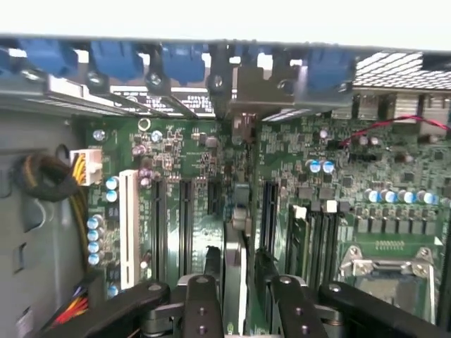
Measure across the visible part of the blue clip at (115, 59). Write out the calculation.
Physical size ≈ 1.4 cm
Opposite edges: (92, 59), (142, 61)
Size in pixels = sqrt((142 - 92)^2 + (61 - 59)^2) = 50 px
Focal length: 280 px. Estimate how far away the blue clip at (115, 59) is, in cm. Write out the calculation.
Depth = focal length * physical size / size in pixels = 280 * 1.4 / 50 = 7.8 cm
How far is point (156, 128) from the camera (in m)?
0.200
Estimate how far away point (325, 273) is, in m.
0.213
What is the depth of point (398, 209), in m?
0.208
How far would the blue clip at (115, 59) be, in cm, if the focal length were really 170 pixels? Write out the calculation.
Depth = focal length * physical size / size in pixels = 170 * 1.4 / 50 = 4.8 cm
